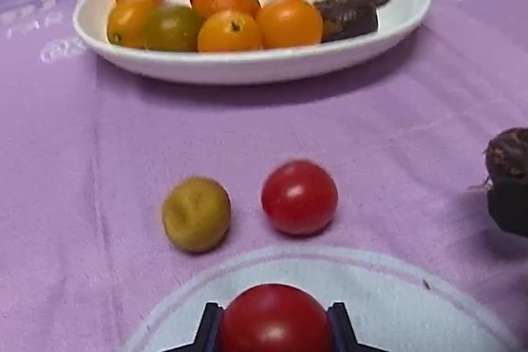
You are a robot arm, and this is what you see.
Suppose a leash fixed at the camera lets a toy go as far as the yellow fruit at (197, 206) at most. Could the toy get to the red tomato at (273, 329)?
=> yes
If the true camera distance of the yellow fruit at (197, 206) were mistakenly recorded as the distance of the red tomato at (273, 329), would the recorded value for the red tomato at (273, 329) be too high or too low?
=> too high
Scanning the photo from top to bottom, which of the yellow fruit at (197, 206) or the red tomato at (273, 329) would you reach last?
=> the red tomato
